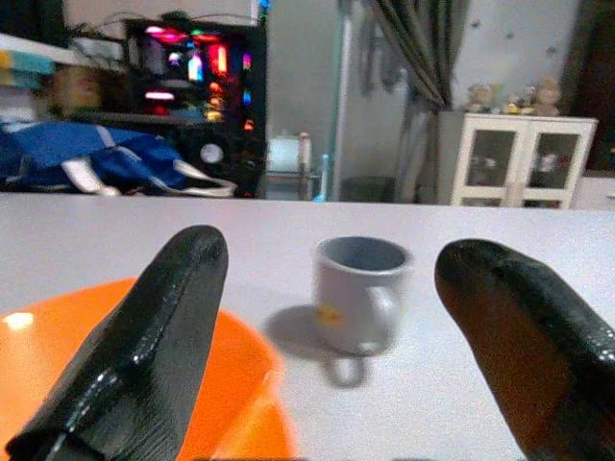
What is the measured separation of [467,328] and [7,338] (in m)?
0.265

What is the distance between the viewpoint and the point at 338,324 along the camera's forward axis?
316mm

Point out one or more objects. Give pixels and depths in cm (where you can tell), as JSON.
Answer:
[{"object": "white cabinet", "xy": [515, 157]}, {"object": "grey mug", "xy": [357, 293], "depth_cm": 29.9}]

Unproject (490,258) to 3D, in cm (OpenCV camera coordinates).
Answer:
(3.8, 0.7, 8.1)

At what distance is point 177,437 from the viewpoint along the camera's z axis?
0.070m

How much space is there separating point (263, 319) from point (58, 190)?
0.657 metres

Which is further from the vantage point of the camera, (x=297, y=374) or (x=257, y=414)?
(x=297, y=374)

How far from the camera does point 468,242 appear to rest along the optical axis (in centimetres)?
9.1

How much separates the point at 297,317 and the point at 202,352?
0.948ft

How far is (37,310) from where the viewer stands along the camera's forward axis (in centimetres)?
25.0

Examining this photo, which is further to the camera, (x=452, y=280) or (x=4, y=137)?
(x=4, y=137)

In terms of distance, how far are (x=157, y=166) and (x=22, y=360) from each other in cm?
68.3

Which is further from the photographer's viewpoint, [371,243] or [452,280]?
[371,243]

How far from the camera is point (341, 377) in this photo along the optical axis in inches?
11.65

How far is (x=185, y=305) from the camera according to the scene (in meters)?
0.070

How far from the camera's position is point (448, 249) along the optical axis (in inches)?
3.81

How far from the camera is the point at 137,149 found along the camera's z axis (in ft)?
2.762

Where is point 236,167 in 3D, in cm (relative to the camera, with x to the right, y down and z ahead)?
(-18.7, -15.3, 101.2)
